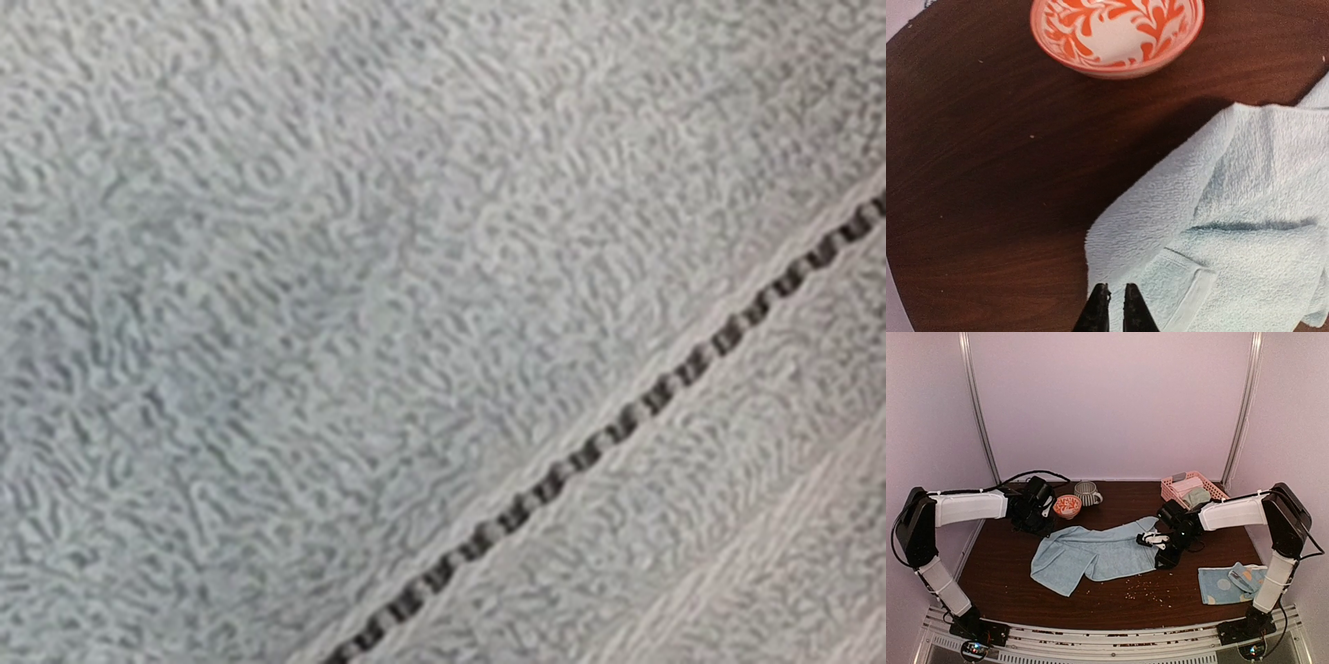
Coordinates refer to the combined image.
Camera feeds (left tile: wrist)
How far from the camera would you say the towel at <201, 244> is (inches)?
about 3.3 inches
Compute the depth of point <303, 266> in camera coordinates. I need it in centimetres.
about 8.5 centimetres
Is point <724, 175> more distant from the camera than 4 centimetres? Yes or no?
yes
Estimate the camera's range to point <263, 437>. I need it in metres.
about 0.085 metres
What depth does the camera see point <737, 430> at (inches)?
about 3.5 inches
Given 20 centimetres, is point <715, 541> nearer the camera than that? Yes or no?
yes
